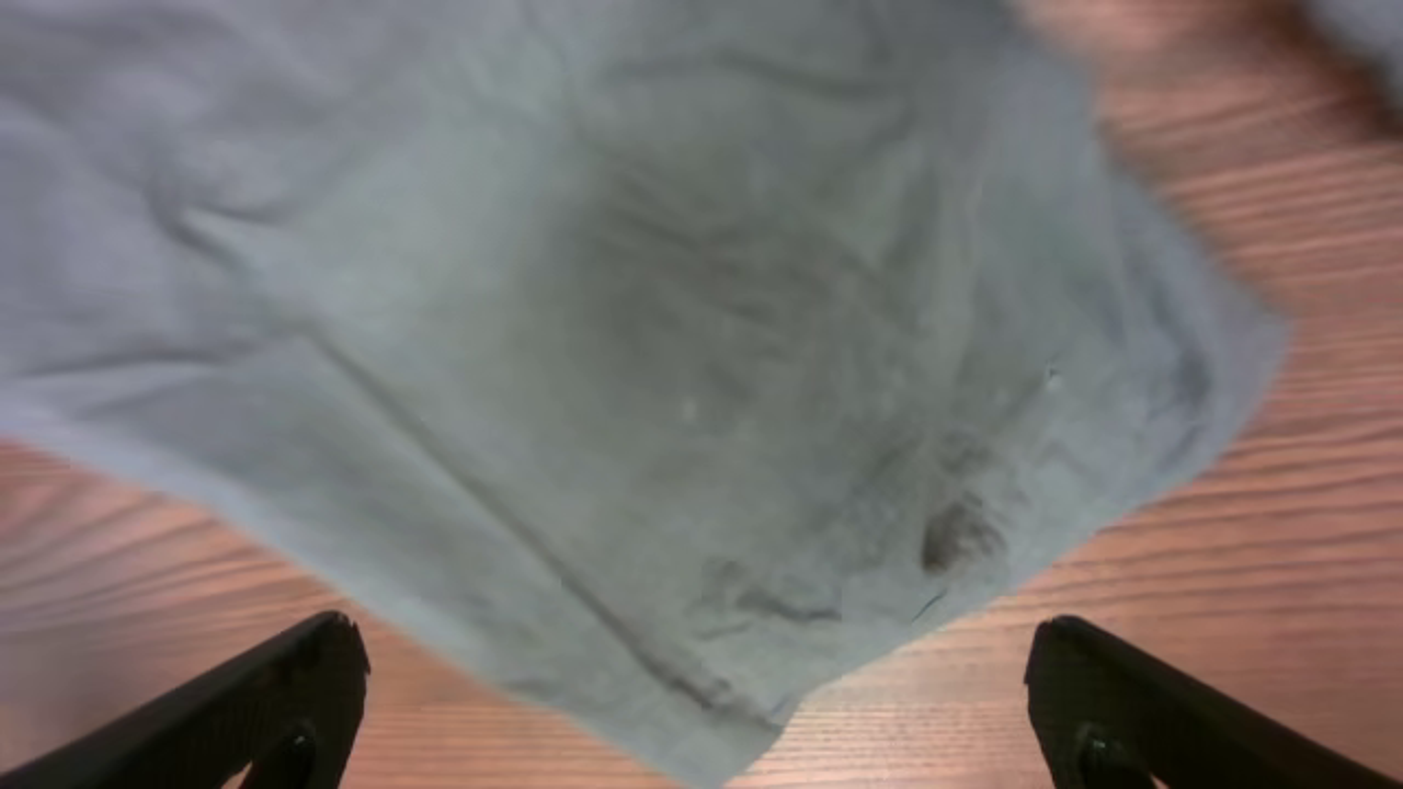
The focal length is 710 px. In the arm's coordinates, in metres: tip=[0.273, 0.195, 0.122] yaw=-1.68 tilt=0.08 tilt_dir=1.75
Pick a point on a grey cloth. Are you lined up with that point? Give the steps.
Grey cloth: pixel (660, 318)
Spot straight below the gripper: (731, 321)
Offset right in the picture ≈ -0.020 m
Offset up in the picture ≈ 0.001 m
Picture right, in the arm's axes = (cos(yaw), sin(yaw)) = (cos(-1.68), sin(-1.68)) = (-0.109, -0.994)
Picture up, in the arm's axes = (-sin(yaw), cos(yaw)) = (0.994, -0.109)
Move = offset right * picture right + offset up * picture up = -0.020 * (-0.109, -0.994) + 0.001 * (0.994, -0.109) = (0.003, 0.020) m
New position = tip + move = (0.273, 0.195) + (0.003, 0.020) = (0.276, 0.215) m
Length of the move = sqrt(0.003^2 + 0.020^2) = 0.02022 m
Lined up (within 0.02 m)? 0.02022 >= 0.02, so no
